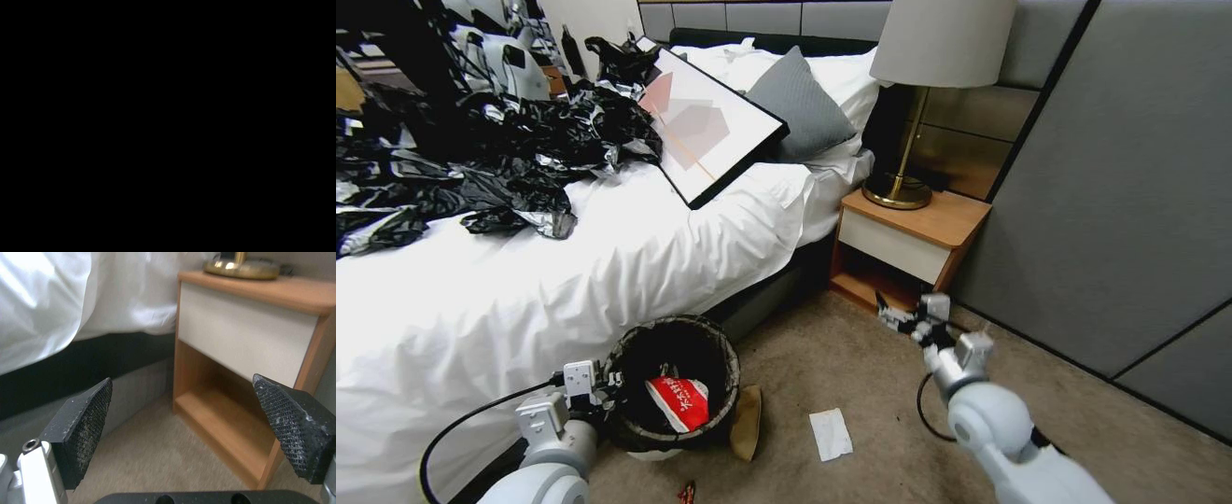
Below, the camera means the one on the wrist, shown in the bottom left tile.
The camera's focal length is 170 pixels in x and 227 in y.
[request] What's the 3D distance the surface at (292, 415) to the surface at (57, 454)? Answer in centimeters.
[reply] 11.1
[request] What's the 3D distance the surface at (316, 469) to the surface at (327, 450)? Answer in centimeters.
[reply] 0.8
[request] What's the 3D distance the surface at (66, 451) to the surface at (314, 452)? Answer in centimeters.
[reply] 10.6
